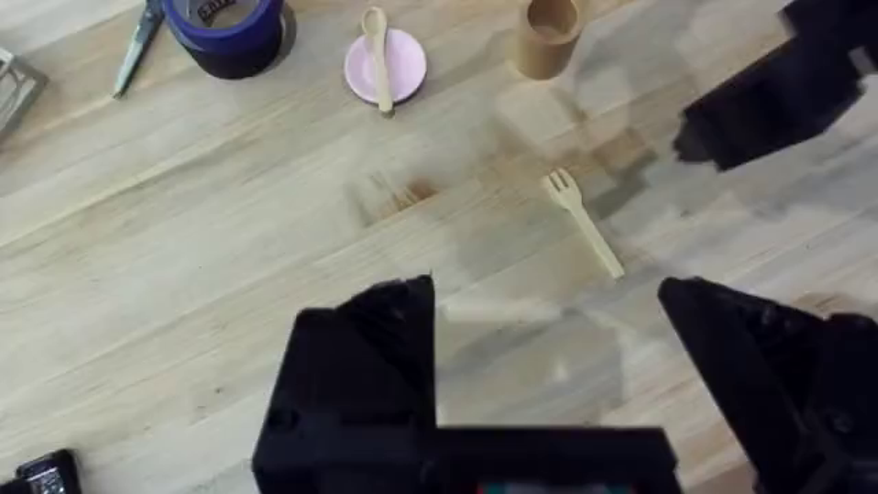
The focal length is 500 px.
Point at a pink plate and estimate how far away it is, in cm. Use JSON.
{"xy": [401, 69], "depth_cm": 48.6}
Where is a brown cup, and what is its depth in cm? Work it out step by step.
Pixel: (545, 34)
Edge pixels: (515, 35), (577, 42)
Apparent span = √((577 - 515)² + (42 - 35)²) = 62 px
Real span ≈ 5.4 cm
Depth = focal length × real span / apparent span = 500 × 5.4 / 62 = 43.5 cm
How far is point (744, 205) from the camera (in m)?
0.459
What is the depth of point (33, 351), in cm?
44.6
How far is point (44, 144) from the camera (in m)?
0.485
